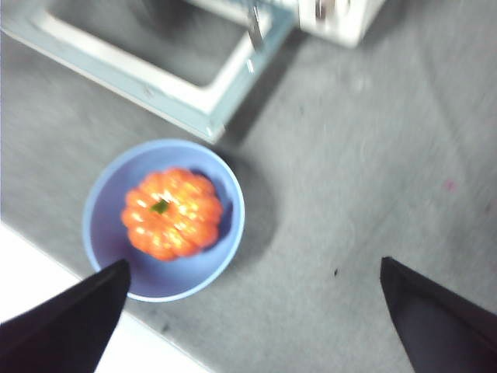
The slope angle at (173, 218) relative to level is 5 degrees.
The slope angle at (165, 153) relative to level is 72 degrees.
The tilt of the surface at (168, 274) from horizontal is 50 degrees.
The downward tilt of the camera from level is 73 degrees.
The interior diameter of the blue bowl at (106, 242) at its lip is 12.7 cm.
